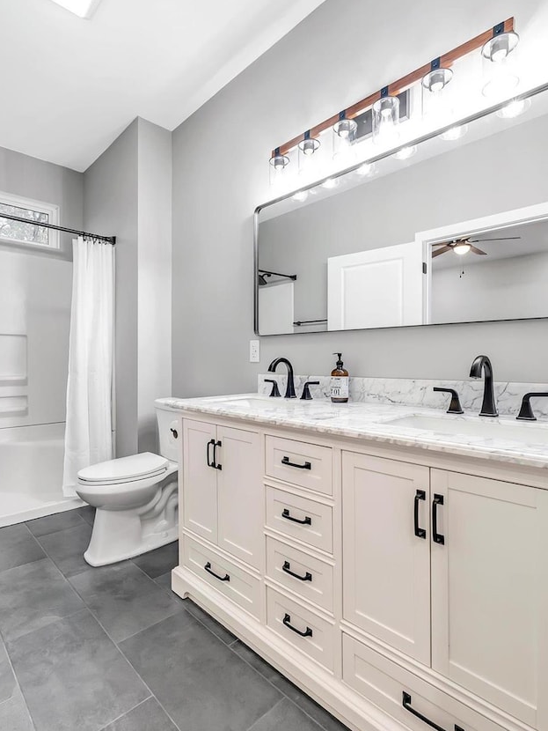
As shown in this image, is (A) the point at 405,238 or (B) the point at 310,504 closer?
(B) the point at 310,504

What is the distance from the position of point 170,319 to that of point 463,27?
2.26 m

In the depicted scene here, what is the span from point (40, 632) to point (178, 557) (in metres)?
0.72

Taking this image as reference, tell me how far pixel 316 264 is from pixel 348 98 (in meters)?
0.73

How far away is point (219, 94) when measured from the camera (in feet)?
8.24

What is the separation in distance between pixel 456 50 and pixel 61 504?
3317mm

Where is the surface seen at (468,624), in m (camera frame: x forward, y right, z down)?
(0.88, 0.43, 0.57)

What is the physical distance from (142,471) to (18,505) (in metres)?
1.32

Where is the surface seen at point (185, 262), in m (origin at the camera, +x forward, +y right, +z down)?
(2.78, -0.62, -0.72)

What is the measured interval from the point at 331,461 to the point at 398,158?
47.4 inches

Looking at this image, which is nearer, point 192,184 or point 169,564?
point 169,564

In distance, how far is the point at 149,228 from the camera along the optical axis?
2.82 metres

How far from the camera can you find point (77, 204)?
358 centimetres

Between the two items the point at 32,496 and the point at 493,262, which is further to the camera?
the point at 32,496

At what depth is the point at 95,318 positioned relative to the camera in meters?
2.88

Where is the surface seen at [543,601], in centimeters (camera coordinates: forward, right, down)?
(77, 52, 46)

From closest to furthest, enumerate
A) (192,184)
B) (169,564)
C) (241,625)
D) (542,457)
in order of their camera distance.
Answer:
(542,457) < (241,625) < (169,564) < (192,184)

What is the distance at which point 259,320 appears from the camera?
219cm

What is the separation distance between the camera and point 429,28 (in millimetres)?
1487

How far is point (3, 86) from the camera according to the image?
248 centimetres

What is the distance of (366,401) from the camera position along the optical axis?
5.52 feet

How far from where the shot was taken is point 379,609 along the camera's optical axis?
40.8 inches

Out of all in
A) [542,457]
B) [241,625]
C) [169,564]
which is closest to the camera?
[542,457]
